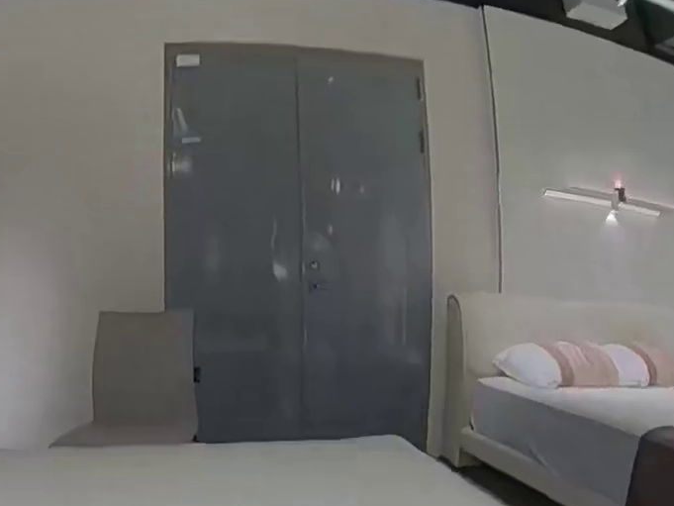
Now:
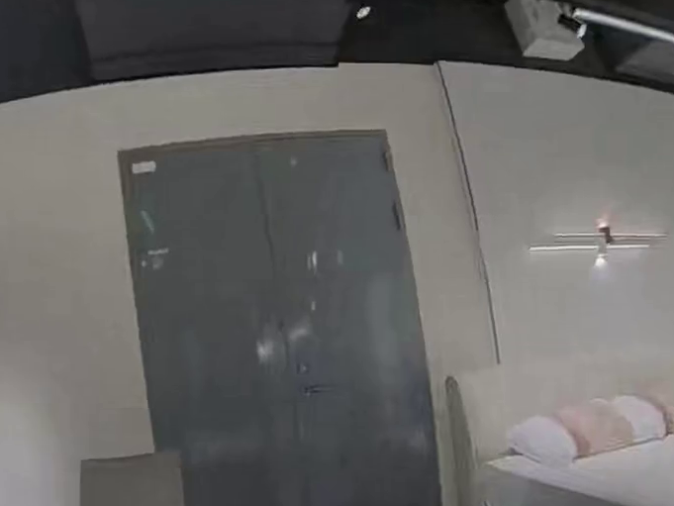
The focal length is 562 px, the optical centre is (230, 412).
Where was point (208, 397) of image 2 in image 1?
[221, 282]
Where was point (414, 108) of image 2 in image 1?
[453, 45]
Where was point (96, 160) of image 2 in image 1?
[143, 49]
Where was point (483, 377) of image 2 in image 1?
[483, 301]
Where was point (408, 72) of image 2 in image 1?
[453, 11]
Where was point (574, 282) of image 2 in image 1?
[584, 234]
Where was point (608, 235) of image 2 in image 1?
[622, 195]
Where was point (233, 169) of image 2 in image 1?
[272, 74]
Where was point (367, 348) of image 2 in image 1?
[378, 257]
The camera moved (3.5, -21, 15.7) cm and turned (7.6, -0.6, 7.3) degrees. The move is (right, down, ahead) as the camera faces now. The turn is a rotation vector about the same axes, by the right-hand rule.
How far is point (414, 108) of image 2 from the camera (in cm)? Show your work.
Match in image 1: (453, 45)
Lens distortion: too large to triangulate
Depth ≈ 280.9 cm
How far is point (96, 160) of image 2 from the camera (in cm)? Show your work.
Match in image 1: (143, 49)
Lens distortion: too large to triangulate
Depth ≈ 269.9 cm
